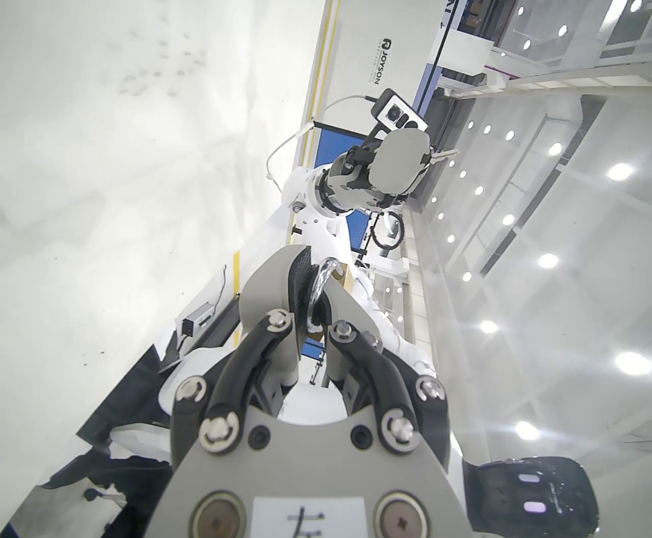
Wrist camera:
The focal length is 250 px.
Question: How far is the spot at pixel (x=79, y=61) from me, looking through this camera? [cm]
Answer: about 13.3 cm

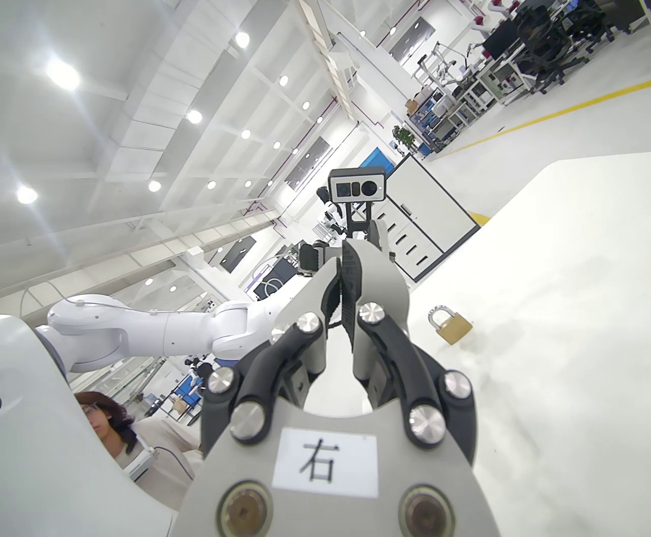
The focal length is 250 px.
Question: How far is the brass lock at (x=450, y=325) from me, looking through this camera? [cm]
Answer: about 36.3 cm

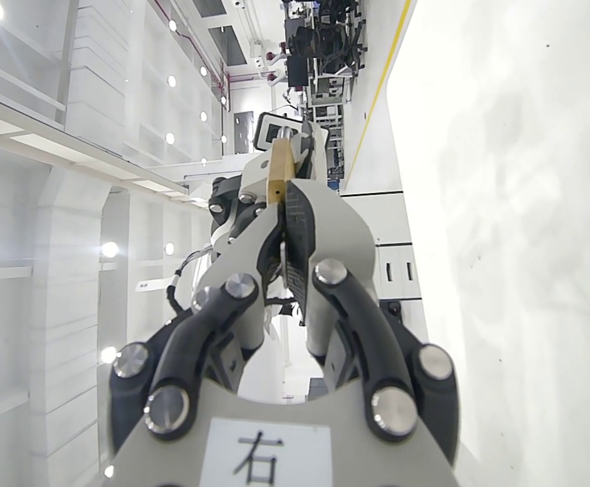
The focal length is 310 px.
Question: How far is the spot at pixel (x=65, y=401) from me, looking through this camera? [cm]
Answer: about 333.2 cm

